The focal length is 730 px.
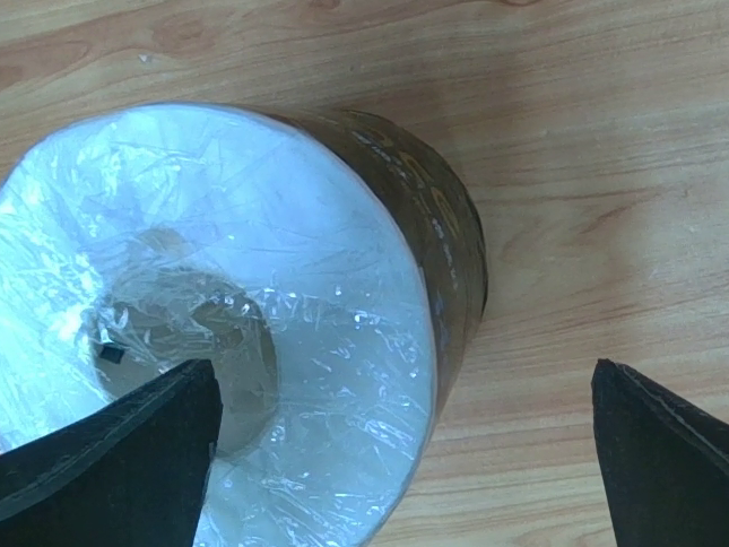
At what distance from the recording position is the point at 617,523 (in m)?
0.126

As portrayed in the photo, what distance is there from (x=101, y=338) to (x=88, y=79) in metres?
0.136

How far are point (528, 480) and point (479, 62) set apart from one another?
13.4 cm

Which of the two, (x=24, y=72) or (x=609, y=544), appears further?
(x=24, y=72)

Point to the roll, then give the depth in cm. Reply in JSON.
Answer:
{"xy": [219, 315], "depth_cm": 13.7}

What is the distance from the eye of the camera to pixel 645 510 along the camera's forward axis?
110 mm

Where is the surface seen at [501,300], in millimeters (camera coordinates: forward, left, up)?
(228, -43, -8)

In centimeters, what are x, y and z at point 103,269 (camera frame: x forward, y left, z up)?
(14.3, 5.0, 0.1)

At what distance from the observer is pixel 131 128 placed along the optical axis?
137 millimetres

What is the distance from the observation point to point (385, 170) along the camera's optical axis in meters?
0.153

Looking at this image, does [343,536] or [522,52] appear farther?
[522,52]

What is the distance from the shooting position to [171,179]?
13.6 centimetres

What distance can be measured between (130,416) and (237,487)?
37 mm

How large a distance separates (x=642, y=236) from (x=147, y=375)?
147mm

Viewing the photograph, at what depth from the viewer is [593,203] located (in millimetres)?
216

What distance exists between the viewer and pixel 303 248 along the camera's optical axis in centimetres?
13.1

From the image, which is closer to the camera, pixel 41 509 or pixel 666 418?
pixel 41 509

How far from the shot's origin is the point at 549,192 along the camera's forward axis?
0.219m
